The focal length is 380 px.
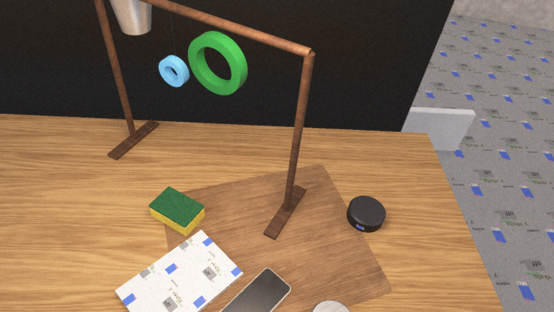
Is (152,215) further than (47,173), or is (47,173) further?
(47,173)

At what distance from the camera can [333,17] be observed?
3.458ft

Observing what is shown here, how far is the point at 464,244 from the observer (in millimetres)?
867

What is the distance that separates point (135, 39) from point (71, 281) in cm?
67.5

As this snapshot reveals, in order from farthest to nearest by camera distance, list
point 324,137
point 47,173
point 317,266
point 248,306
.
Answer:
point 324,137
point 47,173
point 317,266
point 248,306

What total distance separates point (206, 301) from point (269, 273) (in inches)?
5.19

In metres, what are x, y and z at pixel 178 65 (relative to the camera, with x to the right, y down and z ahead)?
(-0.187, -0.172, 0.732)

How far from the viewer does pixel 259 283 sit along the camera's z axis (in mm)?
756

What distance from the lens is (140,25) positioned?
0.77m

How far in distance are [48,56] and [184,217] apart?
0.71 meters

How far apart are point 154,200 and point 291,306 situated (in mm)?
366

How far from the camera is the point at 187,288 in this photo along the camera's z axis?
2.415ft

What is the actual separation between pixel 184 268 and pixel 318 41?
0.72 m

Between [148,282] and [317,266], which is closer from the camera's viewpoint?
[148,282]

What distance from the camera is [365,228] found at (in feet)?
2.79

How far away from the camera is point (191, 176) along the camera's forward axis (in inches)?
37.22

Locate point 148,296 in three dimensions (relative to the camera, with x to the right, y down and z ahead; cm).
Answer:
(-24.1, 26.4, 71.9)

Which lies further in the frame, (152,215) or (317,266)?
(152,215)

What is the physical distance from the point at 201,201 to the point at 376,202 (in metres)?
0.41

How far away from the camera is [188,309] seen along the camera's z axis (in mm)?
707

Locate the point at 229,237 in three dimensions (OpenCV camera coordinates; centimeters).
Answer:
(-10.4, 17.7, 83.2)

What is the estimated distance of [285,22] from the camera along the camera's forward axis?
106.3 centimetres

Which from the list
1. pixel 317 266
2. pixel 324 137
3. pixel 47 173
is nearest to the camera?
pixel 317 266
